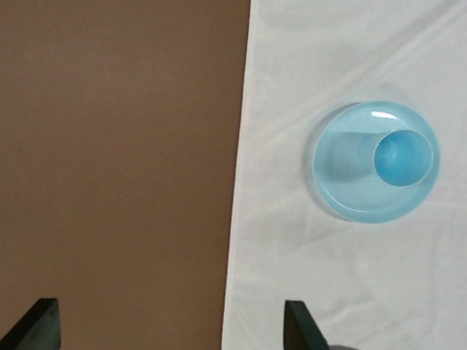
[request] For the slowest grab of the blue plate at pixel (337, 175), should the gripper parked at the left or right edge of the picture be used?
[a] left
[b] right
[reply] [a] left
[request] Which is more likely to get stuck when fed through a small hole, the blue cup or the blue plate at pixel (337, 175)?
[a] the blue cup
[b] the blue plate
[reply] [b] the blue plate
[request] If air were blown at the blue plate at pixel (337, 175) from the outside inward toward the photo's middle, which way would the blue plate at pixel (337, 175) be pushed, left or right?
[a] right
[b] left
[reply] [b] left
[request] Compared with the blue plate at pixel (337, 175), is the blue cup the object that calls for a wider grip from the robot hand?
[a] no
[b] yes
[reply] [a] no
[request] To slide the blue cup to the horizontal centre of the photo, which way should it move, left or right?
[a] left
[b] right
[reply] [a] left
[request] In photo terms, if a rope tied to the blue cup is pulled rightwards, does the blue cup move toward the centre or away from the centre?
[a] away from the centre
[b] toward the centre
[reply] [a] away from the centre
